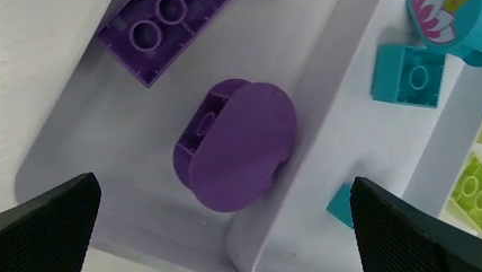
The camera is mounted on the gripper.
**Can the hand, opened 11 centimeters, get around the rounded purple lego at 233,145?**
yes

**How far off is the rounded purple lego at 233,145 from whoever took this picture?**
It's 19.2 centimeters away.

